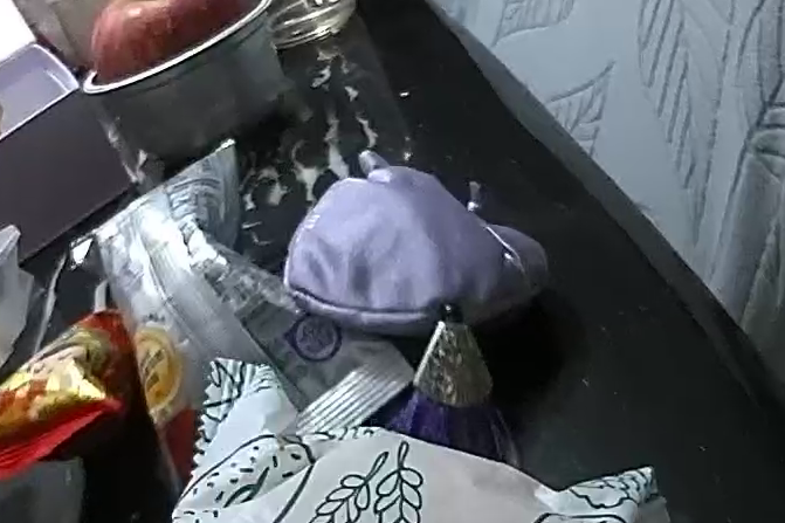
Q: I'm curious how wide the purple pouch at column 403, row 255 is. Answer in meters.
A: 0.052 m
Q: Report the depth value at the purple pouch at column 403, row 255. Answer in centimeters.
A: 15.9 cm, roughly.
